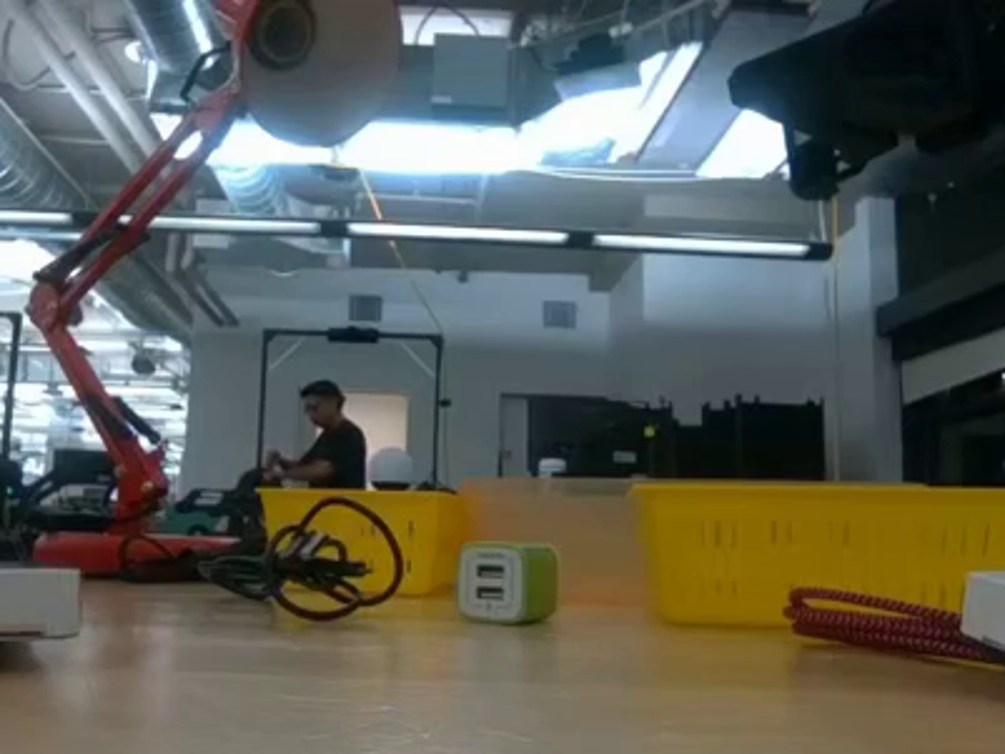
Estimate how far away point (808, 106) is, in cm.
30.4
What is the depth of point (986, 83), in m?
0.290
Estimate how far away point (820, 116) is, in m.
0.316
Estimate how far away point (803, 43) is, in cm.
29.9
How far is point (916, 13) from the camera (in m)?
0.294
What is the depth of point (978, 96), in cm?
28.2
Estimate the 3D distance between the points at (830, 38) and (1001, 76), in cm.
5.8
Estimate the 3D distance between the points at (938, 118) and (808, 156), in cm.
11.1
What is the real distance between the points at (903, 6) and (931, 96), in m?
0.034
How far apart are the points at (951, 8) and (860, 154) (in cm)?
6.3
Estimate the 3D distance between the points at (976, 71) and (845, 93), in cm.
4.0
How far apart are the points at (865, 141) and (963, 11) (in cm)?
5.4
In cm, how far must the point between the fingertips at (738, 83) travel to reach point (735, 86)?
0.2
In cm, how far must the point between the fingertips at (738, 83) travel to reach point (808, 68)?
2.4
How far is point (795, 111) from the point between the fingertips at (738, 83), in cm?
2.6
